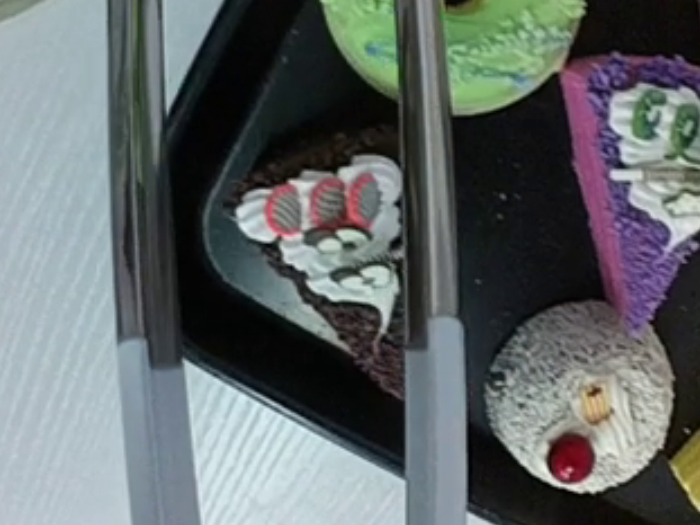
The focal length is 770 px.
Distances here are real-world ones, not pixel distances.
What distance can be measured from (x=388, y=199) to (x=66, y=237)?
11.2 cm

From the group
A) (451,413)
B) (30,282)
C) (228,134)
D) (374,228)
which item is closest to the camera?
(451,413)

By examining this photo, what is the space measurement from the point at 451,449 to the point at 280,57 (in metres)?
0.16

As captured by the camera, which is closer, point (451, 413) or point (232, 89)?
point (451, 413)

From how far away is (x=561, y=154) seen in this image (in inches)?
8.46

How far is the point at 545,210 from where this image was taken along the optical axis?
219 millimetres

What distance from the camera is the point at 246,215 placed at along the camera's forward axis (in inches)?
7.48

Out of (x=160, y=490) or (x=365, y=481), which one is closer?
(x=160, y=490)

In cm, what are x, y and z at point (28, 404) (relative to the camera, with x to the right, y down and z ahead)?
(-11.2, 5.1, 25.3)

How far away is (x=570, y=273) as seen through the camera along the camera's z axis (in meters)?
0.22

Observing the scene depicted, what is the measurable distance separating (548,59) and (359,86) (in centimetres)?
5.7

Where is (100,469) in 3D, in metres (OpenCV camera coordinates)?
(-0.087, 0.074, 0.256)

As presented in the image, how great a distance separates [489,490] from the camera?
0.22m

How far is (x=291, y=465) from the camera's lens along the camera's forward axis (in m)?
0.25

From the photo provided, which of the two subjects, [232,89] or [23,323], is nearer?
[232,89]

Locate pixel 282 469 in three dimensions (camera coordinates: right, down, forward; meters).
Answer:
(-0.022, 0.068, 0.248)

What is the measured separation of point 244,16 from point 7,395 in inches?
6.23

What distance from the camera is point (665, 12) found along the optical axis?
202mm

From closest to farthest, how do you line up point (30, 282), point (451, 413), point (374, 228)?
point (451, 413)
point (374, 228)
point (30, 282)

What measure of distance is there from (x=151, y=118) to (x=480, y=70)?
11.6 centimetres

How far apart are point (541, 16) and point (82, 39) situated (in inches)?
5.39

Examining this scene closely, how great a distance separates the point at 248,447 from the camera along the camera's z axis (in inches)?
9.75

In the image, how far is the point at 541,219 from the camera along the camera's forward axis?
0.721ft
